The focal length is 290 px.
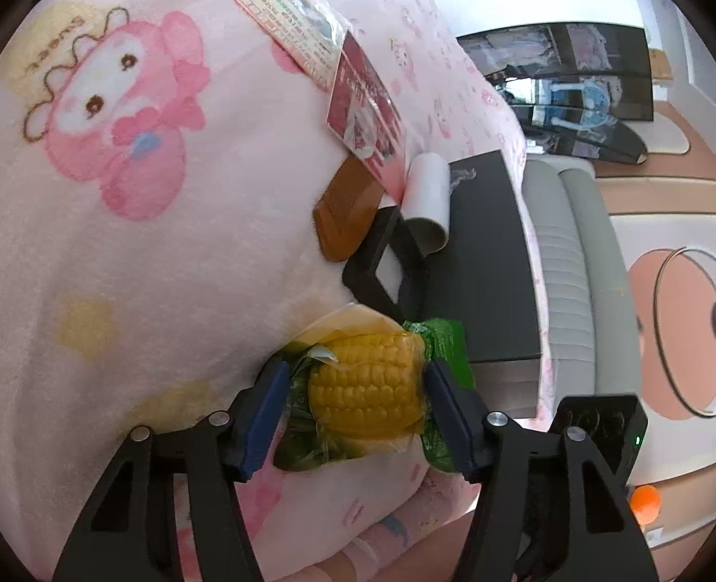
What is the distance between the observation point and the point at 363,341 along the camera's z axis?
0.117 meters

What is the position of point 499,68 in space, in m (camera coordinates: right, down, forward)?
(0.913, -1.426, 1.250)

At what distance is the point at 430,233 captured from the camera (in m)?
0.216

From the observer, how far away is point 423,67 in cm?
34.0

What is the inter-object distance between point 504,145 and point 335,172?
3.342 ft

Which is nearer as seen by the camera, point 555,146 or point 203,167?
point 203,167

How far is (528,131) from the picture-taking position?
1605 millimetres

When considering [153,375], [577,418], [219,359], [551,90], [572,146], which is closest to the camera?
[153,375]

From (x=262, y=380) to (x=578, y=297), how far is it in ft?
3.461

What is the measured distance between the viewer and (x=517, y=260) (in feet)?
0.621

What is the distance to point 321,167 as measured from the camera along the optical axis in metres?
0.136

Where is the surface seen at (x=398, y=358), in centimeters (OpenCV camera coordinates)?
(1.6, 2.7, 11.1)

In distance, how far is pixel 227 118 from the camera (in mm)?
88

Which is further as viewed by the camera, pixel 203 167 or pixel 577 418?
pixel 577 418

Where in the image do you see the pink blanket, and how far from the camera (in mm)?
(148, 266), 66 mm

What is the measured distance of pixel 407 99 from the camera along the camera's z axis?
0.863 ft

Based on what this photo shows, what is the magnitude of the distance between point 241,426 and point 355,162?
151mm

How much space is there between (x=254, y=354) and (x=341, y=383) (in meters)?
0.036
